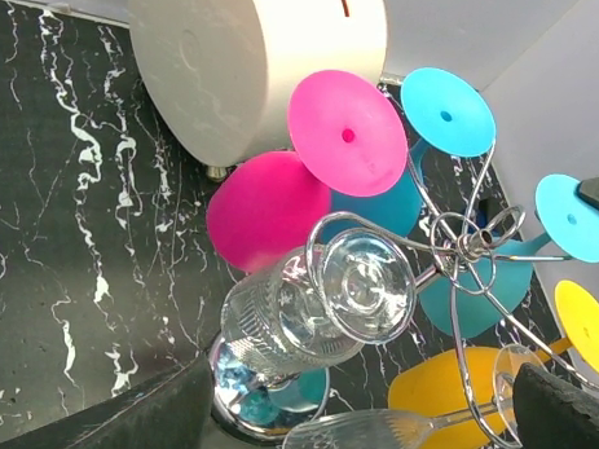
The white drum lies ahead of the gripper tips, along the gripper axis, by 400 millimeters.
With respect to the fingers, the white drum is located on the left.
